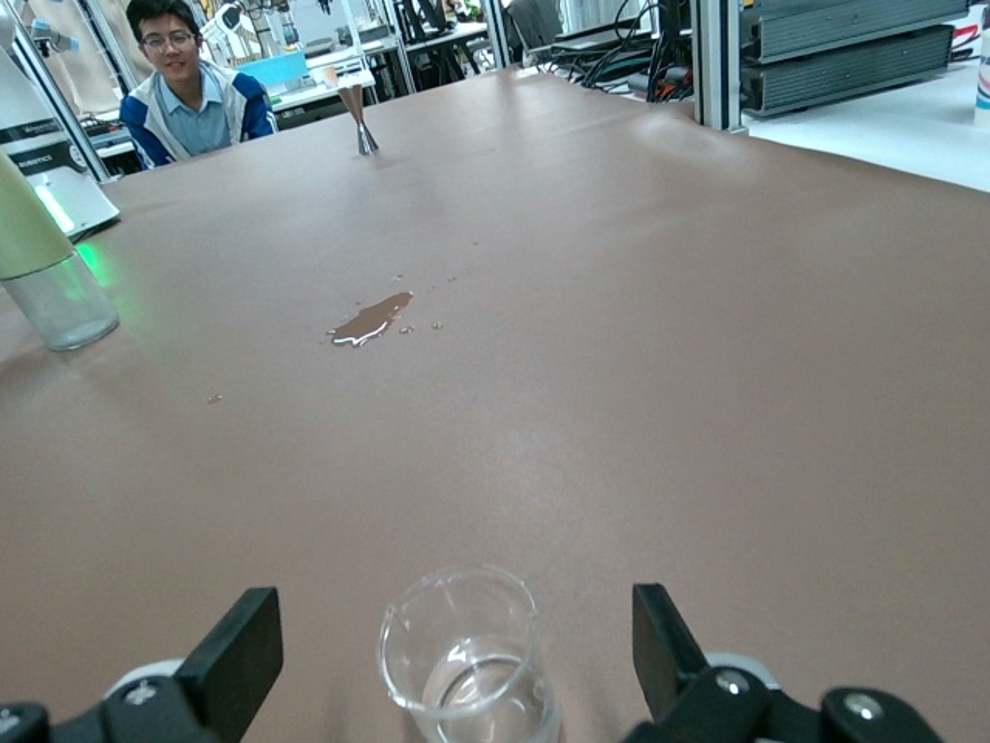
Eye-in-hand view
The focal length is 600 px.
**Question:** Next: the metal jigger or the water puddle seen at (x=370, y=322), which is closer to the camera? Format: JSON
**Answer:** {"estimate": "water puddle"}

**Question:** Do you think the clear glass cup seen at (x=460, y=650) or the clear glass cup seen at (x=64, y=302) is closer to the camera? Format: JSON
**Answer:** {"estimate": "clear glass cup seen at (x=460, y=650)"}

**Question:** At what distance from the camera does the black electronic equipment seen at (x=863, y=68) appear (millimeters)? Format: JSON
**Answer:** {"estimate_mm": 763}

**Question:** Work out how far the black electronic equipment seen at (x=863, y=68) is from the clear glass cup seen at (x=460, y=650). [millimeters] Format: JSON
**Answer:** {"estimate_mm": 875}

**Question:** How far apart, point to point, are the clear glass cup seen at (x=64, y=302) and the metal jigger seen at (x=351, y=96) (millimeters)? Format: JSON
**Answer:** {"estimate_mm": 652}

